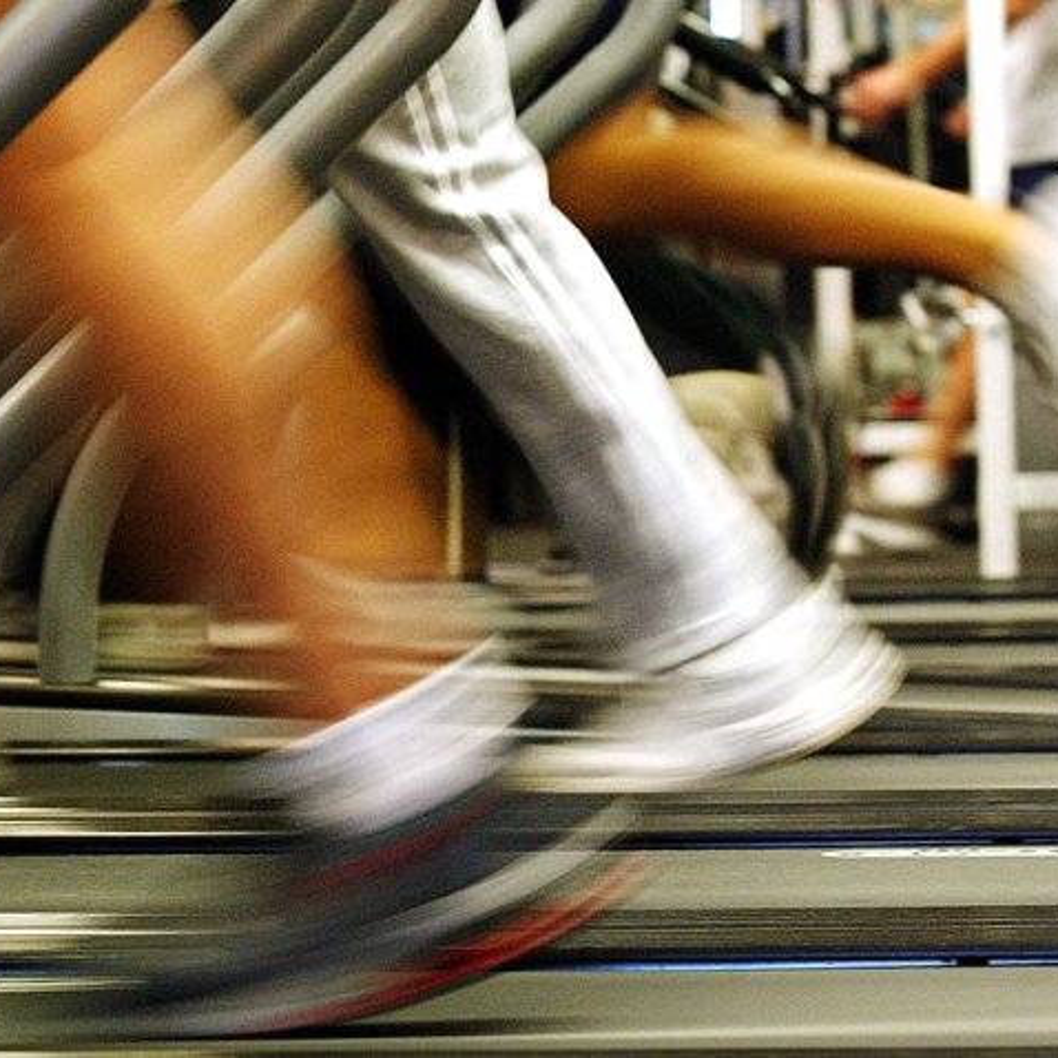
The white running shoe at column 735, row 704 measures 8.9 centimetres across.
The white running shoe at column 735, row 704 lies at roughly 212.6 centimetres from the camera.
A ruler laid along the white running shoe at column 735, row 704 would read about 26.2 centimetres.
